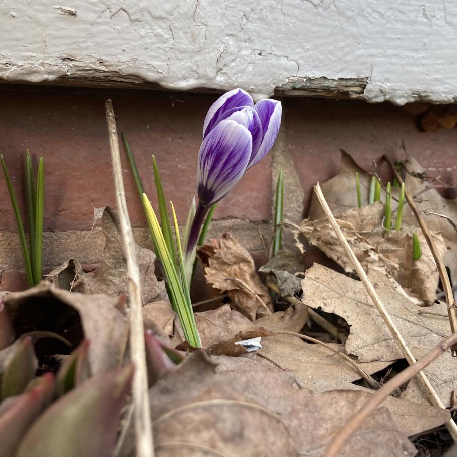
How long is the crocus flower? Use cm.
6.4 cm.

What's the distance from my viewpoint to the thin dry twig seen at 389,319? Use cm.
25.8 cm or so.

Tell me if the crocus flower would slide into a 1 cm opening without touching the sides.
No.

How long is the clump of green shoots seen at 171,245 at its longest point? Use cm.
8.5 cm.

